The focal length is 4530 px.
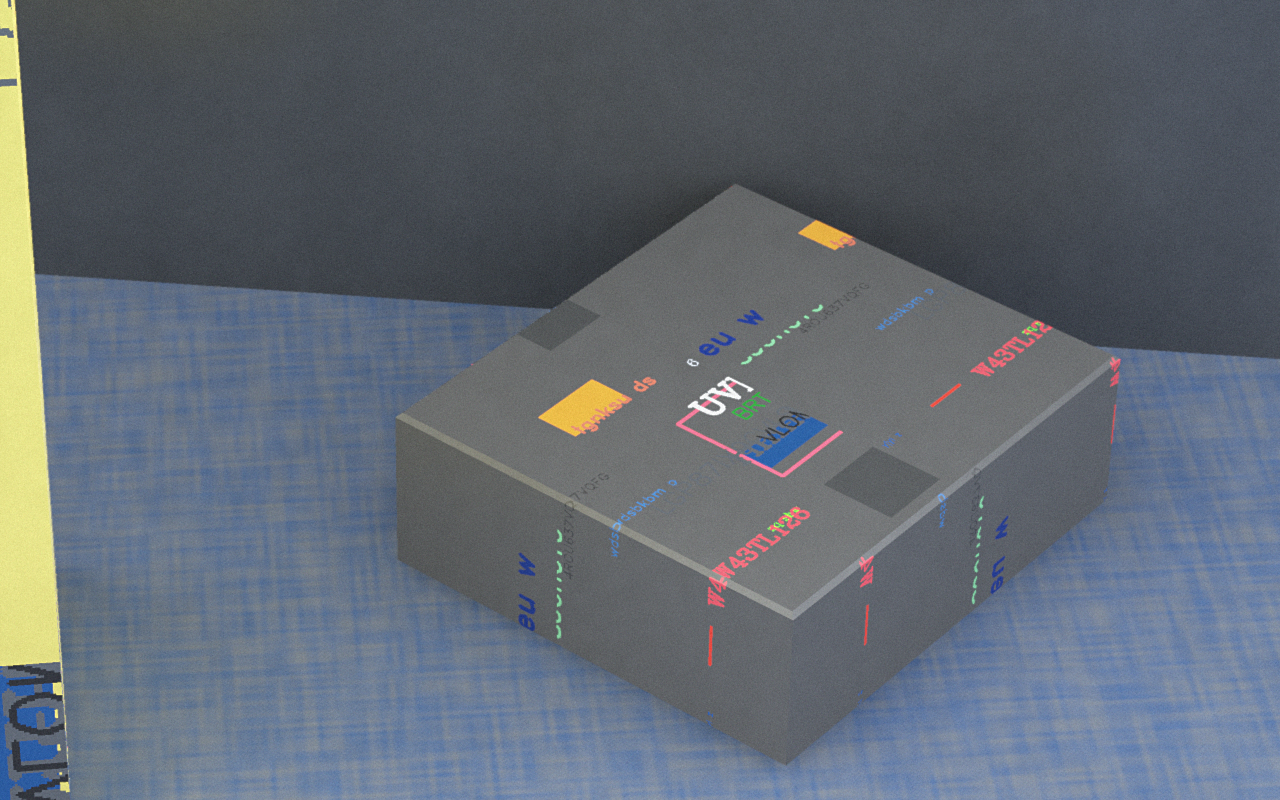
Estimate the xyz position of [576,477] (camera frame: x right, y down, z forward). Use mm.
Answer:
(-10, 12, 687)

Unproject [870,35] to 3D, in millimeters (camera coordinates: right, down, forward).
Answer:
(37, -59, 736)

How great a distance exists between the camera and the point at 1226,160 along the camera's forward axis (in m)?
0.74

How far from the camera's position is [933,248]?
760 mm

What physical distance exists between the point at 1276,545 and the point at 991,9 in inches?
3.85

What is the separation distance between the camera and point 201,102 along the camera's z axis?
29.76 inches

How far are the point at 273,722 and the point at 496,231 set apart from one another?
0.380ft

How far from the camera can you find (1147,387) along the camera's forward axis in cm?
75.9

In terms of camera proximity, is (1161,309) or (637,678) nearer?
(637,678)

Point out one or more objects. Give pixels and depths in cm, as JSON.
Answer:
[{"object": "box", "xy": [755, 467], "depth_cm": 69.0}]

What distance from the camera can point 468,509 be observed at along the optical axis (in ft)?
2.29

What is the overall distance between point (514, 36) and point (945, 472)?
4.36 inches

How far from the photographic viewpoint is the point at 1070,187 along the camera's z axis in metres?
0.75

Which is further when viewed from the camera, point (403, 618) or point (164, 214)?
point (164, 214)

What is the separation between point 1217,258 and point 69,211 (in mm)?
194

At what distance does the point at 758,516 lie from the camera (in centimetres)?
68.0

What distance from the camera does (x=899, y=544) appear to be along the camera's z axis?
0.68 meters
